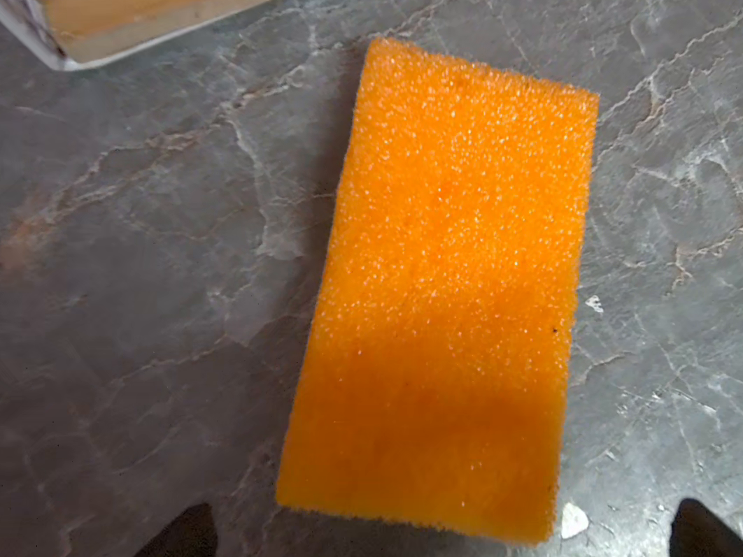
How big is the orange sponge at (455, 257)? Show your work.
Physical size ≈ 11.4 cm
Endpoints: (413, 523), (487, 65)
Size in the image = √((487 − 413)² + (523 − 65)²) = 464 px
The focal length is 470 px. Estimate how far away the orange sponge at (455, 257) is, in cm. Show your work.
Depth = focal length × physical size ÷ size in the image = 470 × 11.4 ÷ 464 = 11.5 cm
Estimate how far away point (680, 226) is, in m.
0.158
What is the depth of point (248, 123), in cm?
14.3
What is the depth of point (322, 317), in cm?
11.7
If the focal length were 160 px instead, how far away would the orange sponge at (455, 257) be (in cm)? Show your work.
Depth = focal length × physical size ÷ size in the image = 160 × 11.4 ÷ 464 = 3.9 cm
